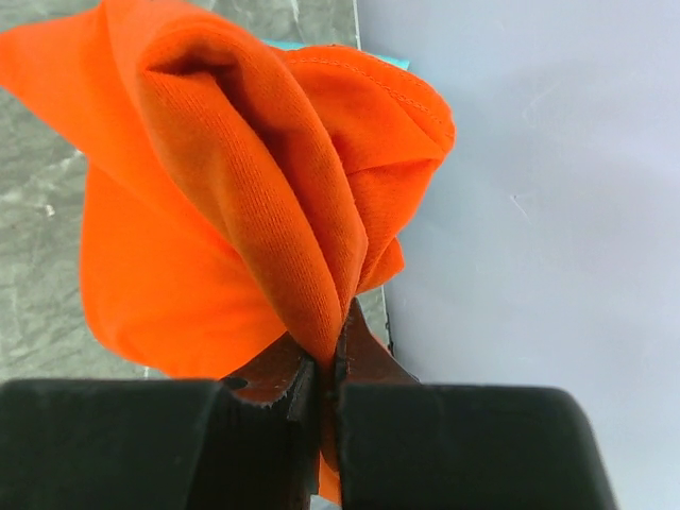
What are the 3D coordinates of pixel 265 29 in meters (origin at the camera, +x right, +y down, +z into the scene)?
(-0.064, -0.172, 0.319)

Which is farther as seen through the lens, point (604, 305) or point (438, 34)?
point (438, 34)

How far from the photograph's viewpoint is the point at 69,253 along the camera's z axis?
0.907 ft

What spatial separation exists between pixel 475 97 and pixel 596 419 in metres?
0.267

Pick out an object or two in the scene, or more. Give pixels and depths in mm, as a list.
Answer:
- orange tee (234, 213): 93 mm

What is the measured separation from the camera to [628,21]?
0.230 meters

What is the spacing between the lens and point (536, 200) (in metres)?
0.308

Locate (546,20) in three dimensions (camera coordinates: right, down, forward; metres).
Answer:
(0.127, -0.149, 0.264)

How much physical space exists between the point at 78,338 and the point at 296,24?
0.945 ft

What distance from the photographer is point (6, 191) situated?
0.251 metres

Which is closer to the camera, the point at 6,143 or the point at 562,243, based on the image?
the point at 6,143

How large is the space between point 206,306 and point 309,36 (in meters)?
0.266

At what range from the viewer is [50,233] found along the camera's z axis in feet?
0.880

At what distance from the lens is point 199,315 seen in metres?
0.170

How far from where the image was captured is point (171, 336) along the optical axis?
7.01 inches

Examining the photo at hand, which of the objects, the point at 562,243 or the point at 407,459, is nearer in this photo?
the point at 407,459

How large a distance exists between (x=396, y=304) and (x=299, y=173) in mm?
380

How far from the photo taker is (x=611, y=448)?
317 mm
